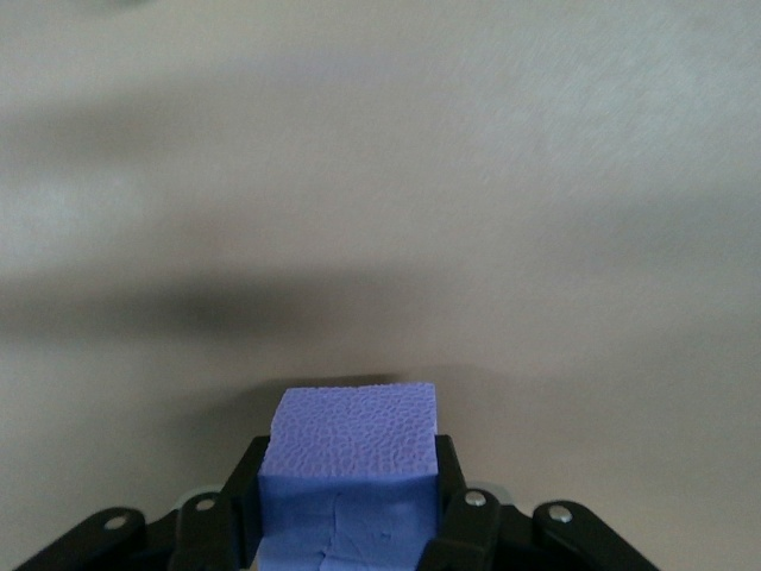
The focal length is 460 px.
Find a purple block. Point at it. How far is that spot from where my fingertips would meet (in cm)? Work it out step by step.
Where the fingertips would meet: at (352, 455), depth ≈ 16.4 cm
Purple block: at (350, 469), depth ≈ 12.5 cm
Forward = object depth - fingertip depth = 12.5 - 16.4 = -3.9 cm
Right of the fingertips ≈ 0.2 cm
Down from the fingertips ≈ -1.0 cm
Distance = √(forward² + right² + down²) = √((-3.9)² + 0.2² + (-1.0)²) = 4.0 cm
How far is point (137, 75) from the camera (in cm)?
20.4
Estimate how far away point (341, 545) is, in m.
0.126
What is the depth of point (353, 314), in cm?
21.5
